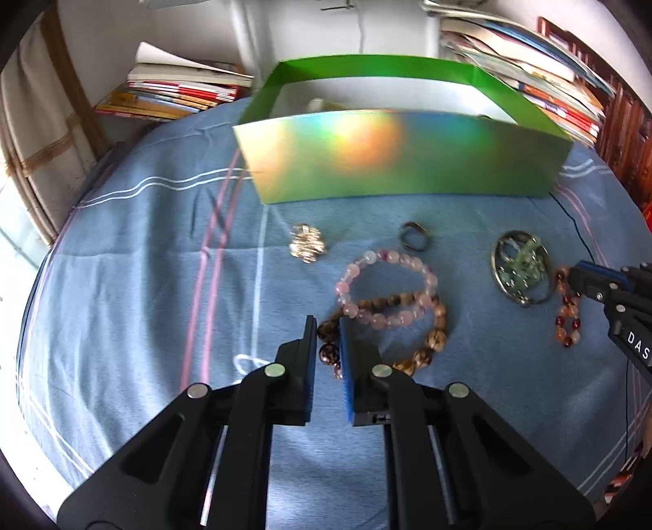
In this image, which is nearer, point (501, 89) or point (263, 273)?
point (263, 273)

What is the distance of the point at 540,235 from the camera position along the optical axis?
0.15 metres

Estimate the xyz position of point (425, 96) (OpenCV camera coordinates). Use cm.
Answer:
(13.8, -22.5, 27.5)

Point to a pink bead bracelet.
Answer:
(383, 281)

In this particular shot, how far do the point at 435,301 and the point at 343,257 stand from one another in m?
0.06

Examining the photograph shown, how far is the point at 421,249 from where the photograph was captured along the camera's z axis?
15.6 cm

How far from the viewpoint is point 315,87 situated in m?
0.27

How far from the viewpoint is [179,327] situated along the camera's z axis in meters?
0.14

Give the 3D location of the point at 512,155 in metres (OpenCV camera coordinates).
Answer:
(0.142, -0.079, 0.140)

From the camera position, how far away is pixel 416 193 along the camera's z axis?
0.18m

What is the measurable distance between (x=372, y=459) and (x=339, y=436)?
0.071ft

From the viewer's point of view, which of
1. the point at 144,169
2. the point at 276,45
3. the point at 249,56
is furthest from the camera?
the point at 276,45

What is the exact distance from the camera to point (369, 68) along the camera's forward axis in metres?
0.25

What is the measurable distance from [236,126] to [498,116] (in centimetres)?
29.9

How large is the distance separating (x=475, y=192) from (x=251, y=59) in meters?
0.43

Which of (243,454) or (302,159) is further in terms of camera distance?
(302,159)

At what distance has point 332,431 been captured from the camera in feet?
0.34

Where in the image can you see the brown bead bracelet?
[431,338]

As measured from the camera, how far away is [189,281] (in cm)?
16.1
